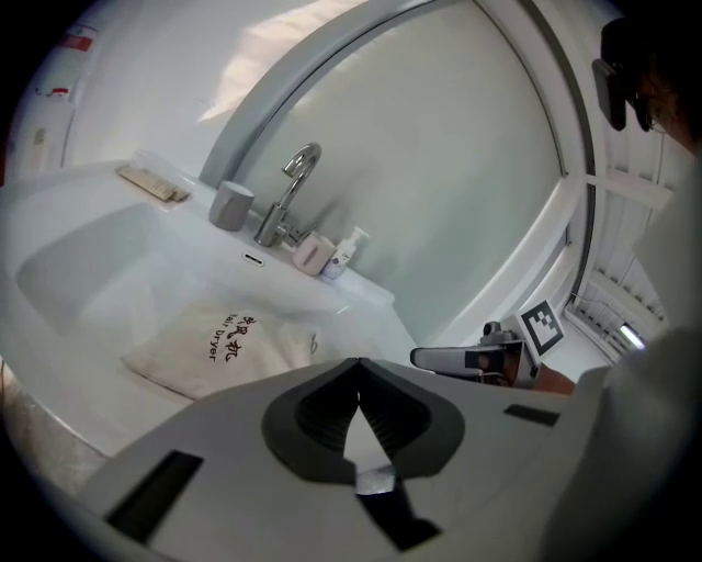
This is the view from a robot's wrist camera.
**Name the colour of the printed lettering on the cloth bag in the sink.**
Black

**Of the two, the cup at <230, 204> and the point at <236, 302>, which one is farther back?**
the point at <236, 302>

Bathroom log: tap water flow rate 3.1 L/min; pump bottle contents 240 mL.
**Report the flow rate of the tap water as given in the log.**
The tap water flow rate is given as 3.1 L/min.

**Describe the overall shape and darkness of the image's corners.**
The corners are black because the wide, fisheye-like view is roughly circular.

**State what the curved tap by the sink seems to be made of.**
Shiny, chrome-like metal

